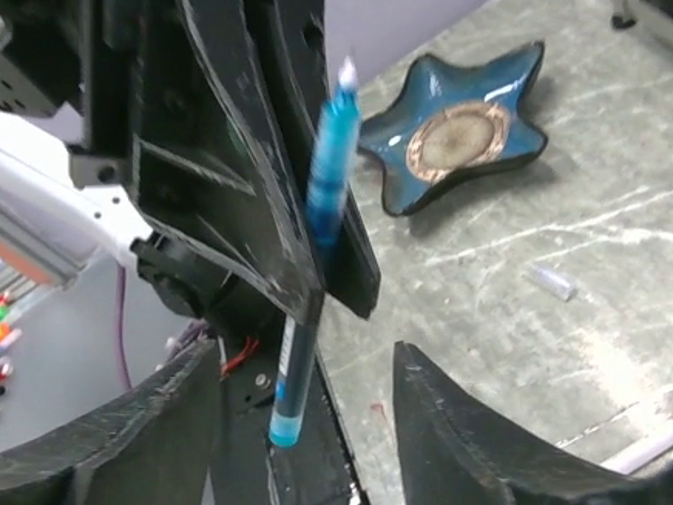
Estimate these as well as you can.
What is the Euclidean distance from the gripper fingertips to the translucent blue pen at (338, 128) in cm?
Answer: 6
